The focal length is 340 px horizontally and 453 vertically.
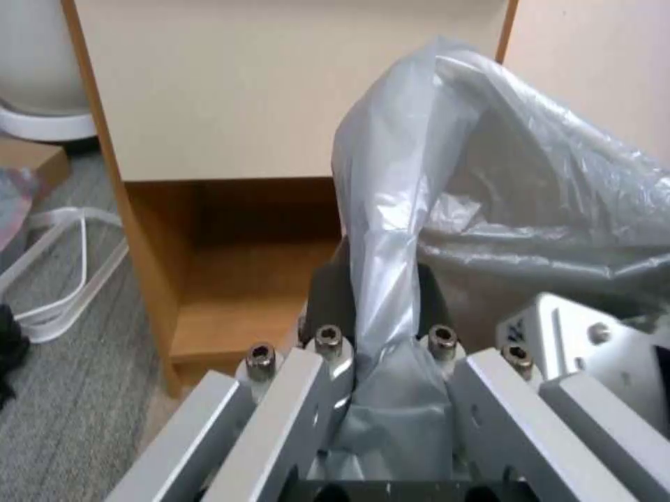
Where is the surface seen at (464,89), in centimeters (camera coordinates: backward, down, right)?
(-10.9, -3.9, 4.1)

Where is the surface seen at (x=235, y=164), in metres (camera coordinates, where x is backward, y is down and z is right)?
(-0.341, -0.065, -0.101)

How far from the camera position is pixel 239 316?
0.515 metres

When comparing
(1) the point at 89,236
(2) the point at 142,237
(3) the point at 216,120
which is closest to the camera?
(3) the point at 216,120

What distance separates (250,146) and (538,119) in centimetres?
26.9

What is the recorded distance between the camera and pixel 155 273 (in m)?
0.424

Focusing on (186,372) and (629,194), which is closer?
(629,194)

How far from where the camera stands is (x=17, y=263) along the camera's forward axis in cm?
60.9

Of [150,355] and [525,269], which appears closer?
[525,269]

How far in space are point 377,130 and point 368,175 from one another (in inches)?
0.40

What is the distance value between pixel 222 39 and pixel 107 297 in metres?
0.507

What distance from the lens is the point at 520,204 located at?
0.139 meters

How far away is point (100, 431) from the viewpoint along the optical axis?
465 mm

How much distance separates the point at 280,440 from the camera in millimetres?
67

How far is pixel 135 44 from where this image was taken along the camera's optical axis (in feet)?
0.904

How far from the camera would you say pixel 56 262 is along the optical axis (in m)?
0.660

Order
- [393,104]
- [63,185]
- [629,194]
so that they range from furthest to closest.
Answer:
1. [63,185]
2. [629,194]
3. [393,104]

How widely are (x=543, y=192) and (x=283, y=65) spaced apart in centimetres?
23.6

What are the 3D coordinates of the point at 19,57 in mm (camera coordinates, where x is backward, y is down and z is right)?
(-757, -326, -715)

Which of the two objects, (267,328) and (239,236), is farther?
(239,236)

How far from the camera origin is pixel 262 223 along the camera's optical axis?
0.668 meters

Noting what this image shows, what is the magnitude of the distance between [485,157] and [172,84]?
272mm

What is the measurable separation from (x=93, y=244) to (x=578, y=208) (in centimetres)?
82.7
